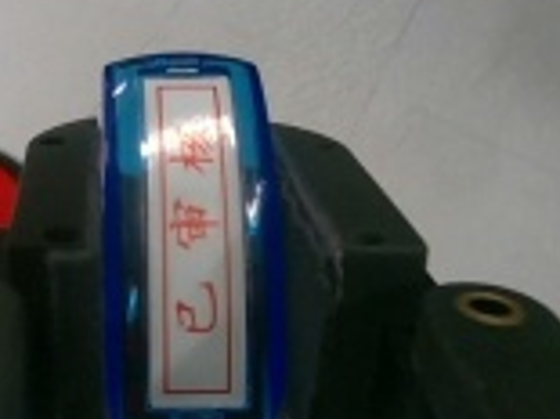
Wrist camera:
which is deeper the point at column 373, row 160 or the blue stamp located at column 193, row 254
point at column 373, row 160

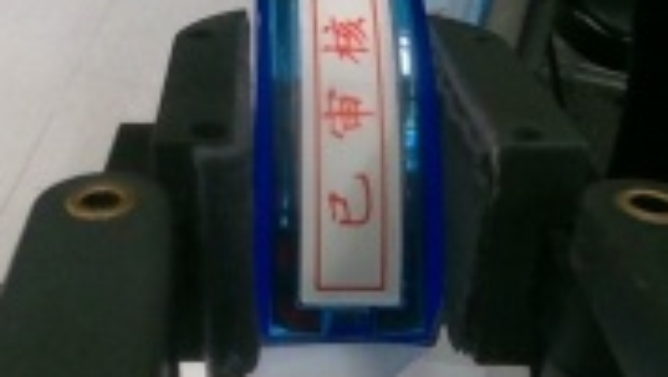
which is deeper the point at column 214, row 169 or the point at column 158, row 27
point at column 158, row 27

